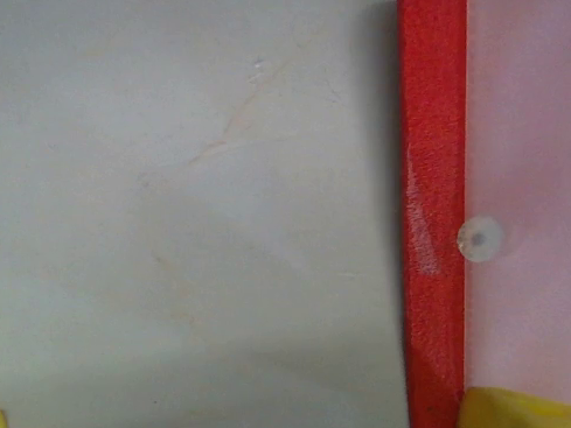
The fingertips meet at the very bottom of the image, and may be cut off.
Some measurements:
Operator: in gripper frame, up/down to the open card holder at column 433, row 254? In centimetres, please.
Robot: 3.1 cm up.
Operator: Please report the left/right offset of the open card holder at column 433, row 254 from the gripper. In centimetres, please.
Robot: 4.1 cm right.
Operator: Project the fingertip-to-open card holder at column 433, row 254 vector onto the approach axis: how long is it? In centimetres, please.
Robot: 1.1 cm.
